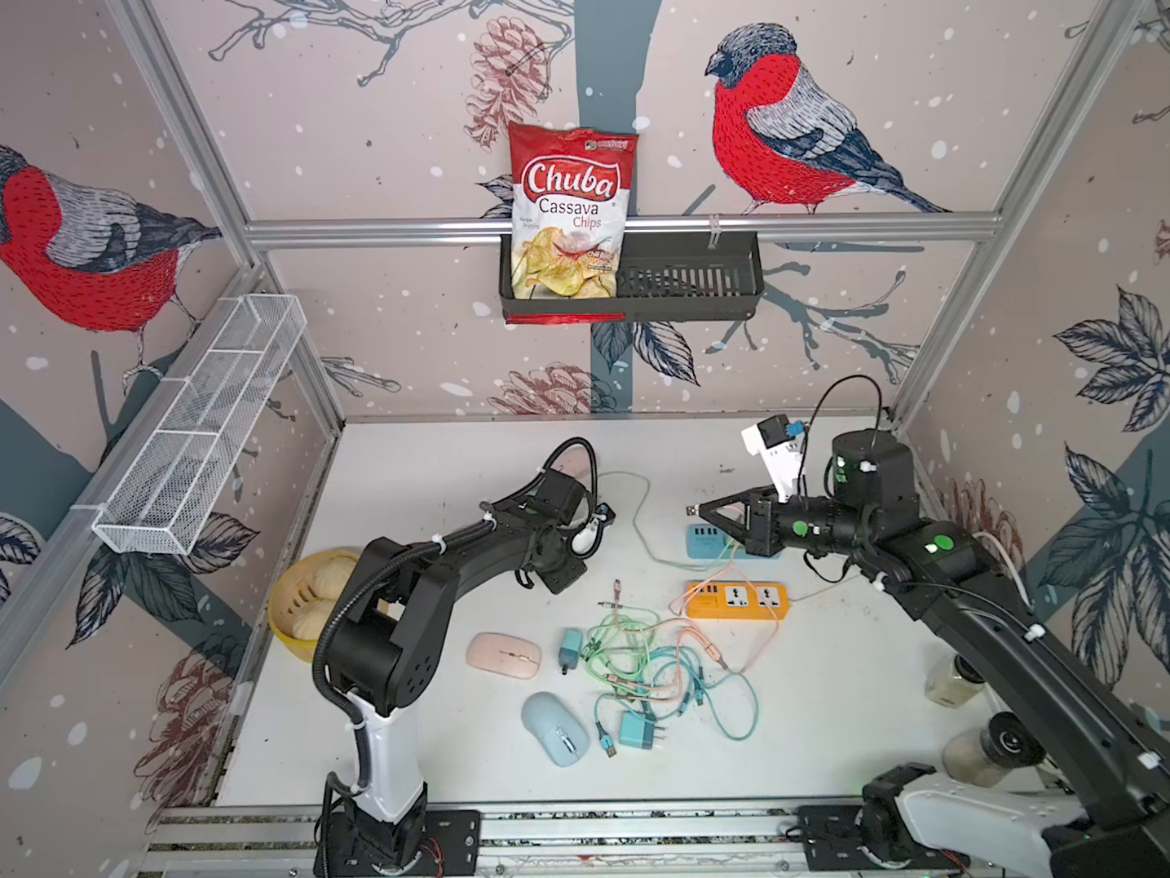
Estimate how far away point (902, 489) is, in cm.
54.7
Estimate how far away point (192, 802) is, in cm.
82.4
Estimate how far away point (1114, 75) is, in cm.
77.0
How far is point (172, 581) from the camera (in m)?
0.81
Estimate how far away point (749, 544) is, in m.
0.63
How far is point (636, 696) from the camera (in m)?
0.86
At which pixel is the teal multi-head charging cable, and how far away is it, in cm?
(646, 696), 85.5 cm
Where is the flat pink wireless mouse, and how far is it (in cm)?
(492, 652), 89.7 cm
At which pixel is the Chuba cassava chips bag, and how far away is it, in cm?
(571, 189), 84.5 cm
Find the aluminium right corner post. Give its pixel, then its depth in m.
(1116, 18), 0.734 m
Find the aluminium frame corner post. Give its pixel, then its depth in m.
(157, 64), 0.756 m
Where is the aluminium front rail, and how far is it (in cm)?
(510, 862), 73.6 cm
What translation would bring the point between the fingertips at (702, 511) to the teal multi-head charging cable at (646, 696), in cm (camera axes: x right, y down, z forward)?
-5.3, 27.8, 14.5
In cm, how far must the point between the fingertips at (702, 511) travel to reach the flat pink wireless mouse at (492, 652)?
40.8
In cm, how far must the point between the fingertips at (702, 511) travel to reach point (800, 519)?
12.5
